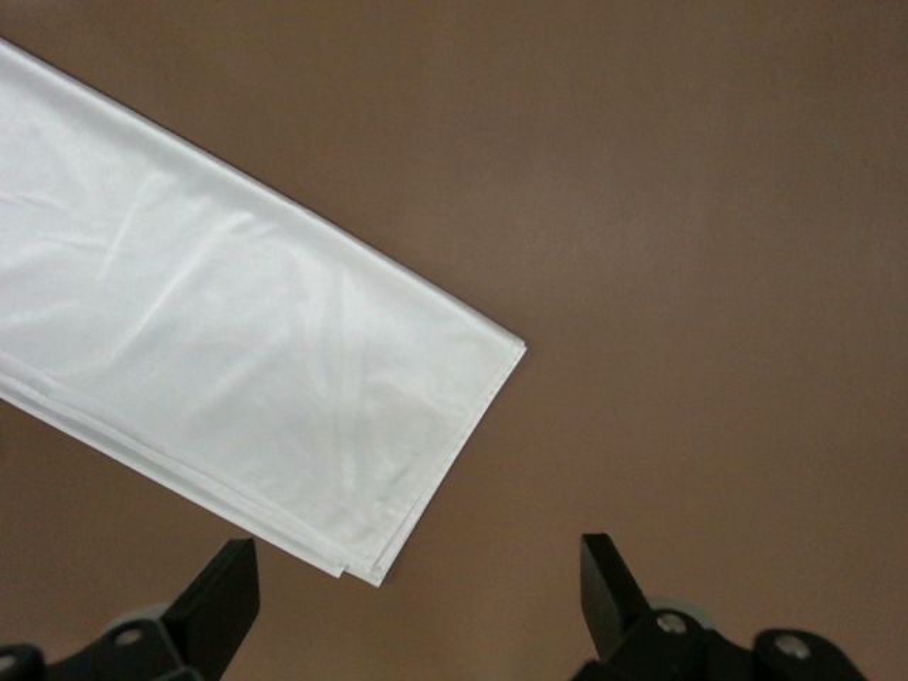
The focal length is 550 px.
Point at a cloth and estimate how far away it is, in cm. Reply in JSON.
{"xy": [241, 369], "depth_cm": 62.8}
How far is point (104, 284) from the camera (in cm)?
61.8
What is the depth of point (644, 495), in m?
0.644
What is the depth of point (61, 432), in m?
0.634
